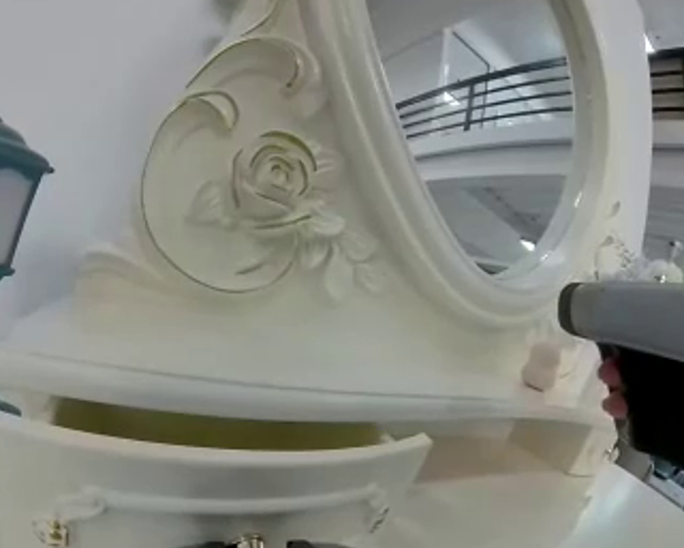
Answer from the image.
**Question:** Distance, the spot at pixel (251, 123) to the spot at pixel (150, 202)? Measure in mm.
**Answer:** 88mm

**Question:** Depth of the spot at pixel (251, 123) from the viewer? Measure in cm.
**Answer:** 22.1cm

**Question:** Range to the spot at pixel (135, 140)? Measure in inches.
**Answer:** 7.1in

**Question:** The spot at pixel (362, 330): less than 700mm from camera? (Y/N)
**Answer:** Y

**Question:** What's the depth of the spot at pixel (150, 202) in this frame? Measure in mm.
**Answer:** 185mm

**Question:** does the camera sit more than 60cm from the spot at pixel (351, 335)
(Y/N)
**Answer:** N

